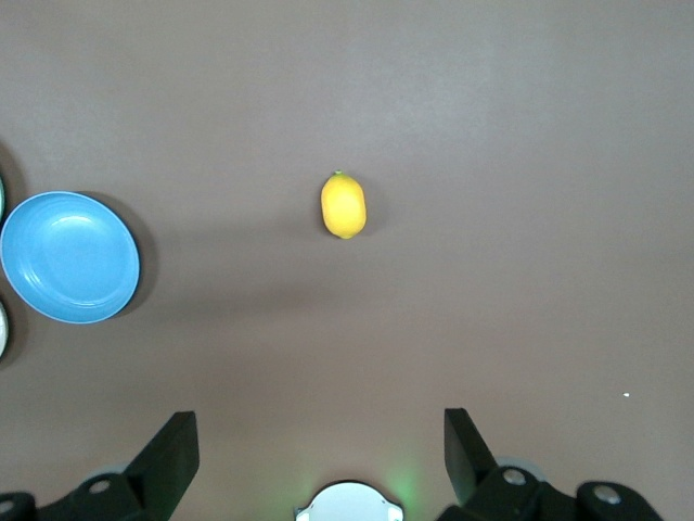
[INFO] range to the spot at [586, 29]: 55 centimeters
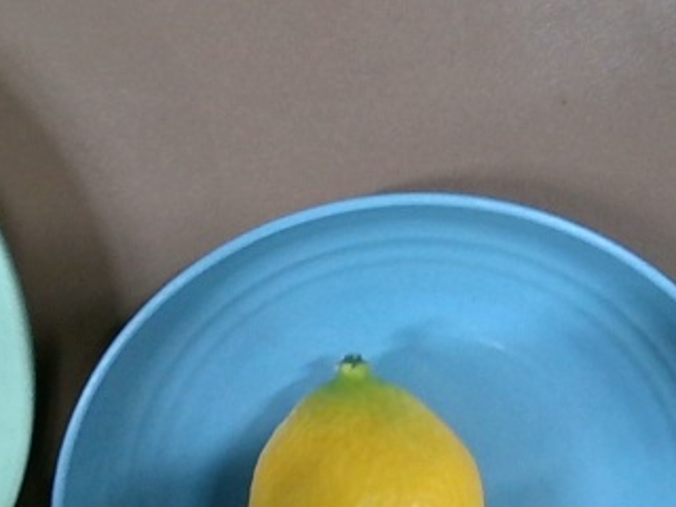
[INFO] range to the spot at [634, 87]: 21 centimeters
